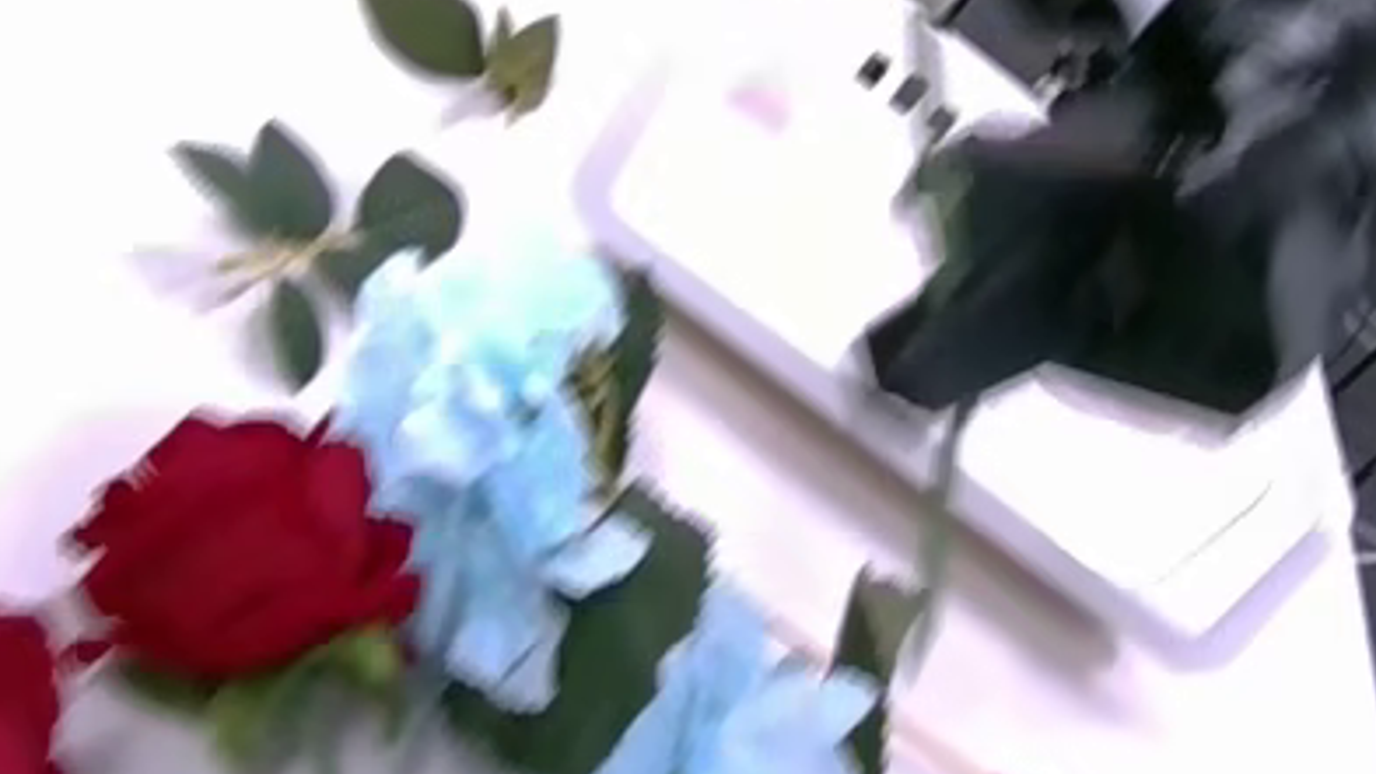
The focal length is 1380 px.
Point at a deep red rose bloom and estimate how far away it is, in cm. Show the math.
Location: (218, 551)
Opposite edges: (217, 423), (271, 666)
Apparent span = sqrt((271 - 217)**2 + (666 - 423)**2) = 249 px
Physical span ~ 6.1 cm
Depth = focal length * physical span / apparent span = 1380 * 6.1 / 249 = 33.8 cm
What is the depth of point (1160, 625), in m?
0.600
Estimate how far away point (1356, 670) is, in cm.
76.1
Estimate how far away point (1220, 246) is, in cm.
28.0
